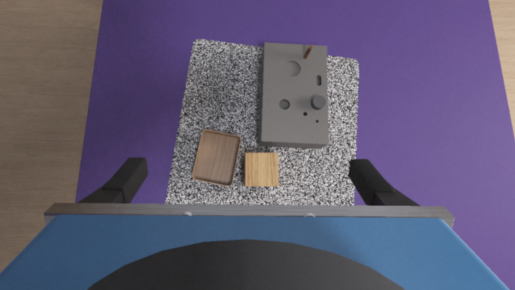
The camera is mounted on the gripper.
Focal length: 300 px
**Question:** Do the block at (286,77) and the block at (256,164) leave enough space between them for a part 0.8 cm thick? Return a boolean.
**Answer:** True

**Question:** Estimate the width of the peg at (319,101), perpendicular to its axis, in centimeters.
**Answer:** 2.1

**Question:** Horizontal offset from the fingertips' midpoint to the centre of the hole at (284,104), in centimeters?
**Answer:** 14.4

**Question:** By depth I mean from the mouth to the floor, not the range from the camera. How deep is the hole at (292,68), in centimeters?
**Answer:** 0.5

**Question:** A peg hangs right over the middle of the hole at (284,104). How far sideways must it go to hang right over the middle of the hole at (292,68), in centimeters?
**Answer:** 6.4

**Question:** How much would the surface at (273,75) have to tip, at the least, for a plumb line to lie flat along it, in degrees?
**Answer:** 90

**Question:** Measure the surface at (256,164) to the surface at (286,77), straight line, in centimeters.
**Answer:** 15.3

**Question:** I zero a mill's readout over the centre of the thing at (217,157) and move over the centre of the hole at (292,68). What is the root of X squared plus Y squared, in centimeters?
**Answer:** 19.1

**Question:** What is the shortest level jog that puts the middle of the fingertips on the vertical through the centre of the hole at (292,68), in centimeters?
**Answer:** 20.5

